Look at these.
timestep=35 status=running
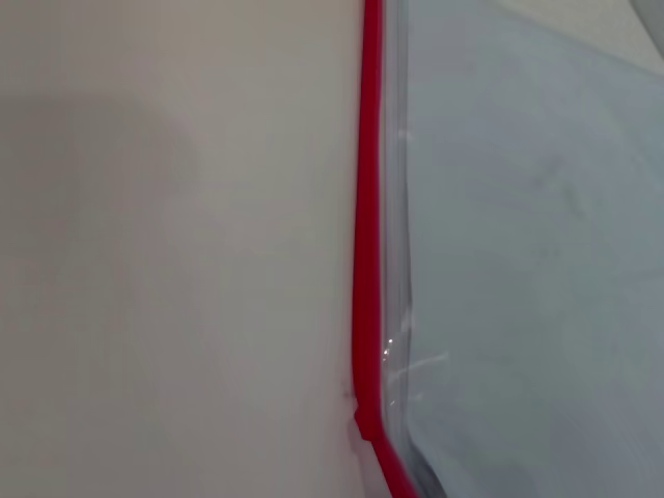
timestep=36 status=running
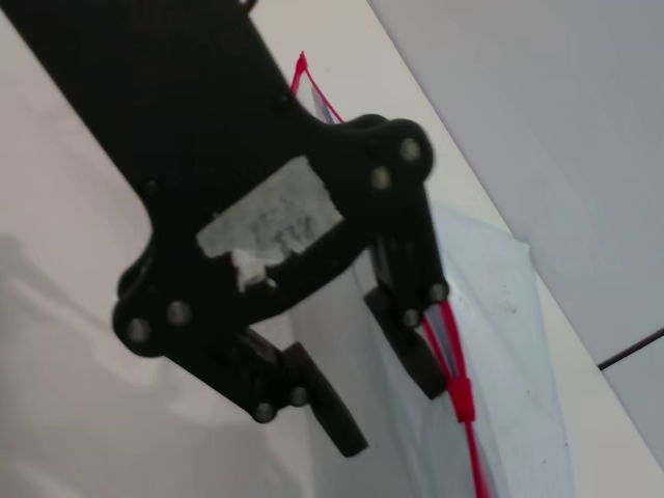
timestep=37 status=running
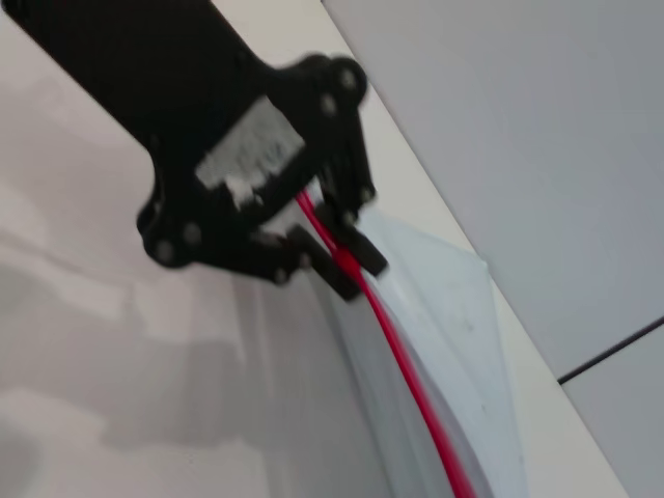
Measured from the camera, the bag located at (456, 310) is 39.2 centimeters away.
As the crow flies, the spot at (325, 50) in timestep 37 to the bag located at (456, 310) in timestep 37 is 24.4 centimeters.
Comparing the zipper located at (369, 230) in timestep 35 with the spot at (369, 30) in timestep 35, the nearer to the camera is the zipper located at (369, 230) in timestep 35.
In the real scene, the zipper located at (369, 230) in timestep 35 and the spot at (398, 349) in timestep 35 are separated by 4.9 centimeters, point to point.
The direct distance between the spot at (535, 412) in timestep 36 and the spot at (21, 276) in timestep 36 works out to 26.5 centimeters.
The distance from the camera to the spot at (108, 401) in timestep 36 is 25.0 centimeters.
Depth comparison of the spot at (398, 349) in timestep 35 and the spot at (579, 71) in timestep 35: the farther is the spot at (579, 71) in timestep 35.
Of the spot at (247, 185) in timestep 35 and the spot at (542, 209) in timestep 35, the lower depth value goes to the spot at (247, 185) in timestep 35.
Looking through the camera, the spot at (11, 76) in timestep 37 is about 33.8 centimeters away.
